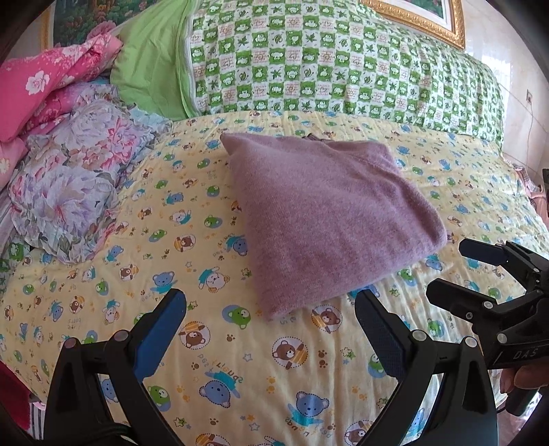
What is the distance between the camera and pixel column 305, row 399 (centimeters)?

Looks like 13.4 centimeters.

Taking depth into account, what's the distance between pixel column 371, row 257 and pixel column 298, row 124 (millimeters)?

About 391 millimeters, straight-line.

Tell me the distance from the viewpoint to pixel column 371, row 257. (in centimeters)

Somewhere near 18.1 centimeters.

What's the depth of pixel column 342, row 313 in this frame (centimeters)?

The depth is 19.1 centimeters.

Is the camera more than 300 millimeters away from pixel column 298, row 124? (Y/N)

Y

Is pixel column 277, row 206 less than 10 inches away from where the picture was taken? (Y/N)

Y

